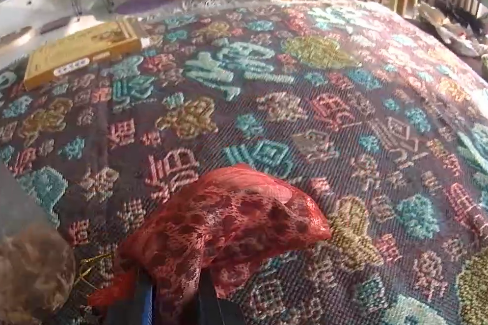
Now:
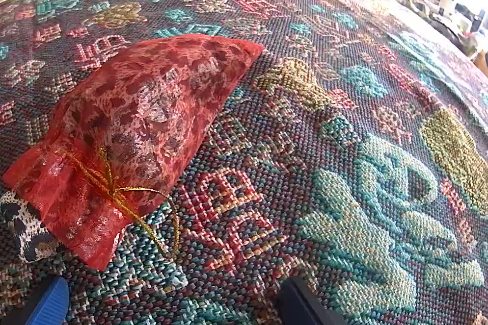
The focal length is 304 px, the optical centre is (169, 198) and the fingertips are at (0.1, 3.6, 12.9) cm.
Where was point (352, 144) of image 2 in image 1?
[377, 310]
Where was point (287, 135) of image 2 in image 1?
[318, 302]
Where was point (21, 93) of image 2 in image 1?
[95, 211]
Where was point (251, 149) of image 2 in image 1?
[283, 314]
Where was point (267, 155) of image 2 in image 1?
[296, 320]
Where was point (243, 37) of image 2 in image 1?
[307, 165]
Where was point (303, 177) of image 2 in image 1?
out of view
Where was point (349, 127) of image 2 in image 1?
[381, 291]
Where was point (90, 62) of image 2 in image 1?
[159, 190]
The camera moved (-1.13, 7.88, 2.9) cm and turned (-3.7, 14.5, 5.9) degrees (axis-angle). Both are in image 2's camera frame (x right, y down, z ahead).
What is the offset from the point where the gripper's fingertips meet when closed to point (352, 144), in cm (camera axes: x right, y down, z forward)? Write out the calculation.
Match in image 1: (377, 310)
Lens distortion: too large to triangulate
Depth ≈ 15.0 cm
Right of the camera ≈ 10.5 cm
Down from the camera ≈ -3.1 cm
Offset = (right, down, depth) - fingertips = (10.5, -3.1, 15.0) - (0.1, 3.6, 12.9) = (10.4, -6.7, 2.1) cm
Between the fingers? no
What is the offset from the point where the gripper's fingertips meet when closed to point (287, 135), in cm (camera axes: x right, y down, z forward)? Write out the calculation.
Match in image 1: (318, 302)
Lens distortion: too large to triangulate
Depth ≈ 15.5 cm
Right of the camera ≈ 6.4 cm
Down from the camera ≈ -3.4 cm
Offset = (right, down, depth) - fingertips = (6.4, -3.4, 15.5) - (0.1, 3.6, 12.9) = (6.3, -7.0, 2.6) cm
Between the fingers? no
